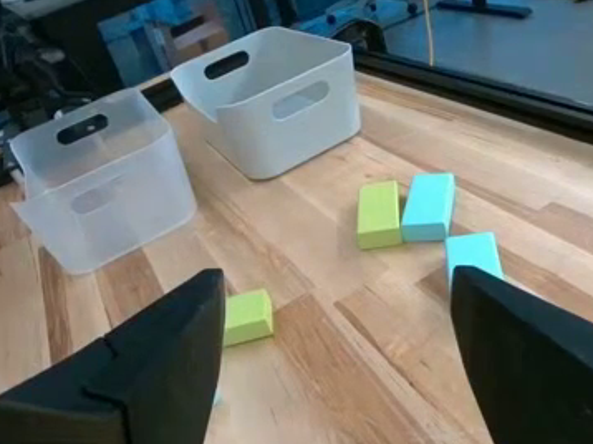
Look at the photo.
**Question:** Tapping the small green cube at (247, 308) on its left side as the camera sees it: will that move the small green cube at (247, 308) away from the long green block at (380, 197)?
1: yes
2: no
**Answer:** 2

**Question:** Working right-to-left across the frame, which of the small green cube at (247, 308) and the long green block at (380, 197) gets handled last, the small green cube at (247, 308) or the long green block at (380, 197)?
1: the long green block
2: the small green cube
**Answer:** 2

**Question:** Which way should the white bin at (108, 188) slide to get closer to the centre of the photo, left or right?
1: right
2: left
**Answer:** 1

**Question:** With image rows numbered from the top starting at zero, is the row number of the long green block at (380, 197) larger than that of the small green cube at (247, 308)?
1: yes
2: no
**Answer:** 2

